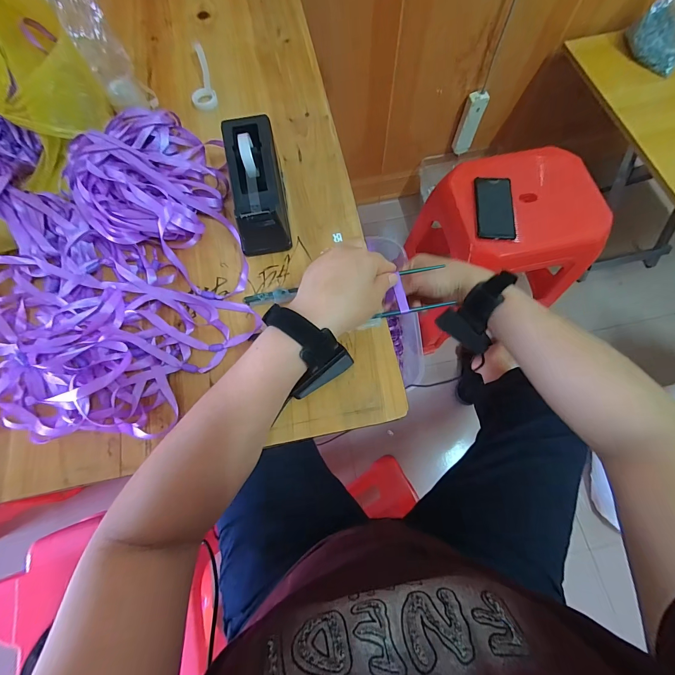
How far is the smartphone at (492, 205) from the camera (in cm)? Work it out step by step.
Opposite edges: (493, 178), (496, 240)
Physical size parallel to the image plane ≈ 13.2 cm
Size in the image = √((496 − 493)² + (240 − 178)²) = 62 px
Focal length ≈ 320 px
Depth = focal length × physical size ÷ size in the image = 320 × 13.2 ÷ 62 = 68.1 cm
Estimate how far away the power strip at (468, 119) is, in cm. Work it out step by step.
Opposite edges: (483, 90), (456, 155)
Physical size parallel to the image plane ≈ 22.1 cm
Size in the image = √((483 − 456)² + (155 − 90)²) = 70 px
Depth = focal length × physical size ÷ size in the image = 320 × 22.1 ÷ 70 = 101.0 cm
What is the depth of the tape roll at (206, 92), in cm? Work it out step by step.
Opposite edges: (193, 43), (212, 110)
Physical size parallel to the image plane ≈ 10.3 cm
Size in the image = √((212 − 193)² + (110 − 43)²) = 70 px
Depth = focal length × physical size ÷ size in the image = 320 × 10.3 ÷ 70 = 47.1 cm
